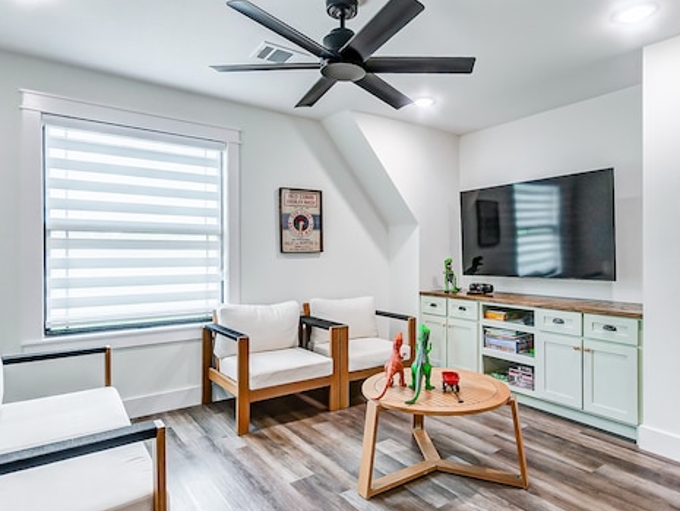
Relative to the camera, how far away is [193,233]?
12.8ft

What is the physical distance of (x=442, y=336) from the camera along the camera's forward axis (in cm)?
428

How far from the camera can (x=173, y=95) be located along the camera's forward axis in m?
3.75

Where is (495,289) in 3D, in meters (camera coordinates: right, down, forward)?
(1.59, 0.34, 4.48)

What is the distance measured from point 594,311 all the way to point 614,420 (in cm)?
75

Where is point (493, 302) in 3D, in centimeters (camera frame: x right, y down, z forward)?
(130, 39, 370)

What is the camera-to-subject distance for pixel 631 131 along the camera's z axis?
3.33 m

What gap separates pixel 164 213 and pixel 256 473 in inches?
84.3

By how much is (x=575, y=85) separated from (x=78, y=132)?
373 cm

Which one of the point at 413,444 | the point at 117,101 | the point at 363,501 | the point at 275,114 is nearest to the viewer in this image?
the point at 363,501

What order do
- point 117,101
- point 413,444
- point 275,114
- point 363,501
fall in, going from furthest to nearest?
1. point 275,114
2. point 117,101
3. point 413,444
4. point 363,501

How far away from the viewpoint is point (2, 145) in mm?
3177

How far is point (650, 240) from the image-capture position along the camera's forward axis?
2636mm

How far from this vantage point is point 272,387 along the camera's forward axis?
337cm

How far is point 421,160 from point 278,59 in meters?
2.01

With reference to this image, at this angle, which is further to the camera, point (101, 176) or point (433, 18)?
point (101, 176)

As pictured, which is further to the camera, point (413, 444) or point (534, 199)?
point (534, 199)

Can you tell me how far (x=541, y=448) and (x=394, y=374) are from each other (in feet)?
3.71

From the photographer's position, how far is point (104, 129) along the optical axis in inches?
139

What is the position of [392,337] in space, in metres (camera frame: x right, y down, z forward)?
(0.58, 0.88, 4.87)

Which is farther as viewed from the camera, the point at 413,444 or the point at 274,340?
the point at 274,340

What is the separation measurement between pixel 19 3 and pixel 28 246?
1504 mm

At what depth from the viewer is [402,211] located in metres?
4.55
